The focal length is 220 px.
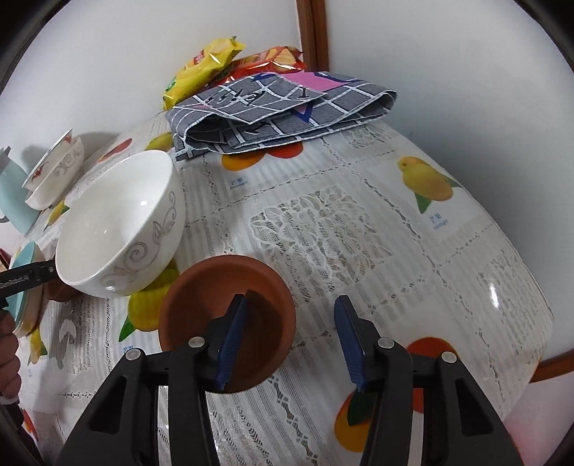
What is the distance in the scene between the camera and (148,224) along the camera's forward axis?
98mm

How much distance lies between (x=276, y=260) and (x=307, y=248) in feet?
0.070

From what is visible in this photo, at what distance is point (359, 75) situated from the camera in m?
0.360

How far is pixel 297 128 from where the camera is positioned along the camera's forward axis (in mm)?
205

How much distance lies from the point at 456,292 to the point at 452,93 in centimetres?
29.3

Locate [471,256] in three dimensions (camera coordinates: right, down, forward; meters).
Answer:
(0.133, 0.009, 0.124)

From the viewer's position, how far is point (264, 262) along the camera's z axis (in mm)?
144

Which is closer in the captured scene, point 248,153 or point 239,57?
point 248,153

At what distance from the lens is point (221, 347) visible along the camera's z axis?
72 millimetres

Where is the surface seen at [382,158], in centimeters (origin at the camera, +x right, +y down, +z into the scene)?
(8.8, -8.4, 19.0)

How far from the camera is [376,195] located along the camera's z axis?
162mm

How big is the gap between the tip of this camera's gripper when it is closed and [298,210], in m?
0.070

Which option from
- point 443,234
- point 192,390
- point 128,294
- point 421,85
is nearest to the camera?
point 192,390

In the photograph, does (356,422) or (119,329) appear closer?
(356,422)

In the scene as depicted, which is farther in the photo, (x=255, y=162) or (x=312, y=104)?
(x=312, y=104)

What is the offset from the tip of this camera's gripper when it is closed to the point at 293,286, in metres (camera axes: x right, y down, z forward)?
(0.000, -0.011, 0.004)

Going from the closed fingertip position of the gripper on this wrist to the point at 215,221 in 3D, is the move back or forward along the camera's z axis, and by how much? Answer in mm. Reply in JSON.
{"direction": "forward", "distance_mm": 39}

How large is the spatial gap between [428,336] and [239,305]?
0.108 m

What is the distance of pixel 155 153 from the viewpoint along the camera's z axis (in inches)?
5.50

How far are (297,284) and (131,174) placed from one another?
16.8 cm

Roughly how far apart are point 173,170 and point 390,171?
174 mm

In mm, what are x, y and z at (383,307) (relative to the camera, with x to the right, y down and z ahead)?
(54, 37, 119)

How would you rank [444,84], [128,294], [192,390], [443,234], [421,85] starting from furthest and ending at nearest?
[421,85], [444,84], [443,234], [128,294], [192,390]

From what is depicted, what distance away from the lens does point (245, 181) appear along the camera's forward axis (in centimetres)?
18.9

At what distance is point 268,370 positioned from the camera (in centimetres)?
8.5

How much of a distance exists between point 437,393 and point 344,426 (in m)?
0.067

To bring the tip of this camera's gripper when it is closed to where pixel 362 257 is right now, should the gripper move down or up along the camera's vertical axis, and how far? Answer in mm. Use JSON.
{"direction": "up", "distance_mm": 28}
